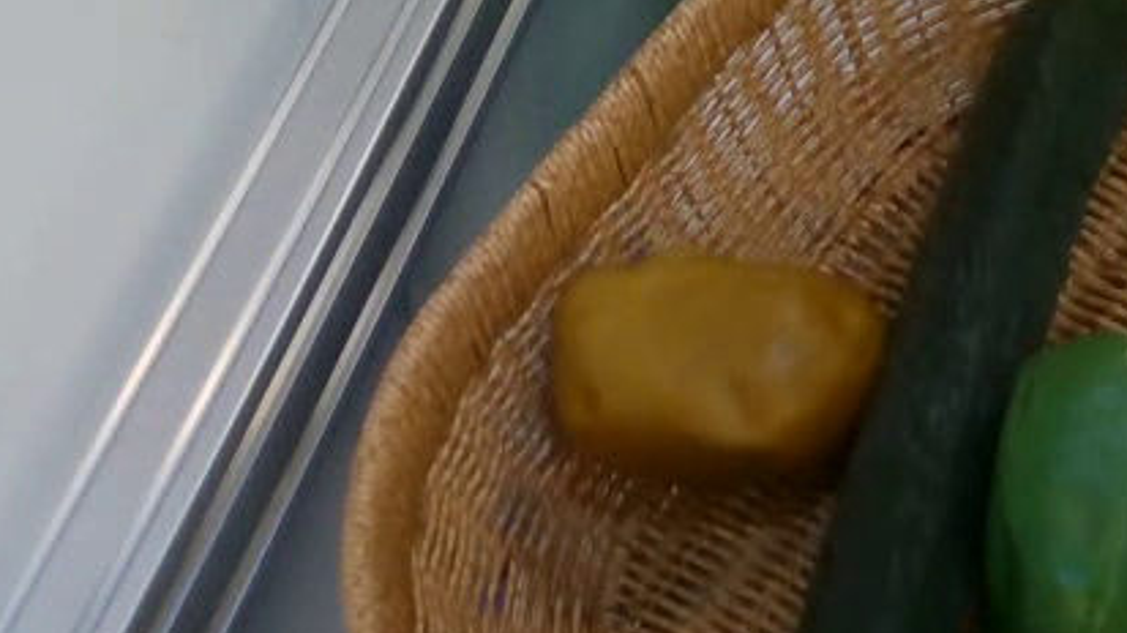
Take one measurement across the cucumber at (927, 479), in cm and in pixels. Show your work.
True size ≈ 3.4 cm
Edge pixels: (850, 455), (985, 498)
Size in the image = √((985 - 850)² + (498 - 455)²) = 142 px
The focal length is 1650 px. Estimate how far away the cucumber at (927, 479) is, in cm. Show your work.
Depth = focal length × true size / size in the image = 1650 × 3.4 / 142 = 39.5 cm
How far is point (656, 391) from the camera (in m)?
0.414
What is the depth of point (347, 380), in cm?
61.1
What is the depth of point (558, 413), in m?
0.432
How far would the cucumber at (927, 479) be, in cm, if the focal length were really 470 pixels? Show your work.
Depth = focal length × true size / size in the image = 470 × 3.4 / 142 = 11.3 cm
